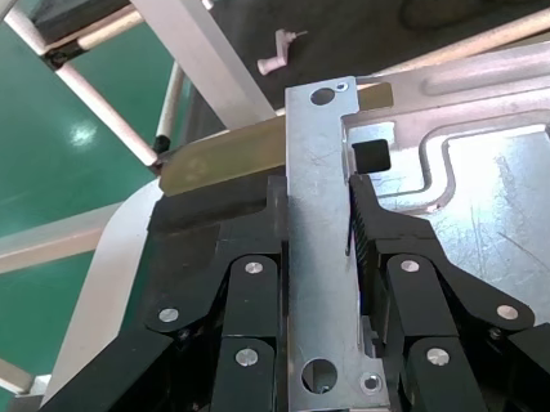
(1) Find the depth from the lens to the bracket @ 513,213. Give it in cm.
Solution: approx. 18.9 centimetres
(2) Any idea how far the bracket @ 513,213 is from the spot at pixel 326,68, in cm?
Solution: approx. 91.8 centimetres
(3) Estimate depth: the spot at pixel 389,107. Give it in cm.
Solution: approx. 21.9 centimetres
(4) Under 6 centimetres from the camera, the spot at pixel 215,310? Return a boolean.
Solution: false
